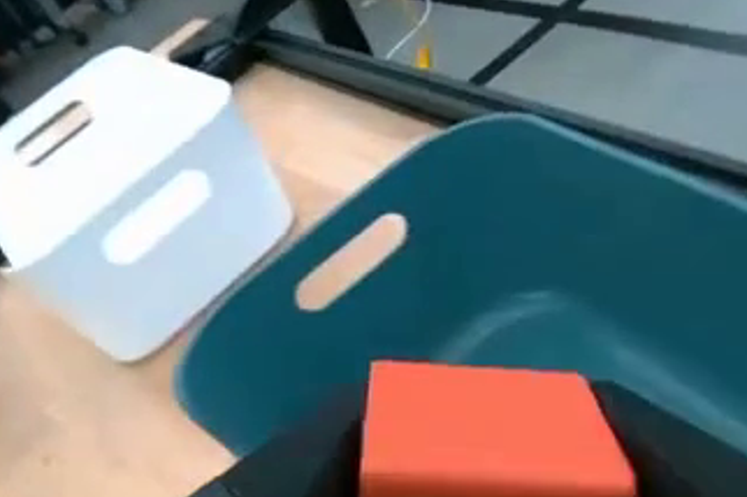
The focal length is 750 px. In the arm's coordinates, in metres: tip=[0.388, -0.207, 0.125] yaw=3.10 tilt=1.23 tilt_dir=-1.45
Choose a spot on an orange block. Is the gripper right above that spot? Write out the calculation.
Orange block: at (497, 479)
Going straight down, the gripper lands at: (466, 415)
Offset right in the picture ≈ 0.008 m
Offset up in the picture ≈ -0.024 m
Picture right, in the arm's axes = (cos(yaw), sin(yaw)) = (cos(3.10), sin(3.10)) = (-0.999, 0.042)
Picture up, in the arm's axes = (-sin(yaw), cos(yaw)) = (-0.042, -0.999)
Move = offset right × picture right + offset up × picture up = 0.008 × (-0.999, 0.042) + (-0.024) × (-0.042, -0.999) = (-0.007, 0.024) m
New position = tip + move = (0.388, -0.207) + (-0.007, 0.024) = (0.381, -0.183) m
Distance to move = √((-0.007)² + 0.024²) = 0.025 m
Lined up (within 0.02 m)? 0.025 ≥ 0.02, so no
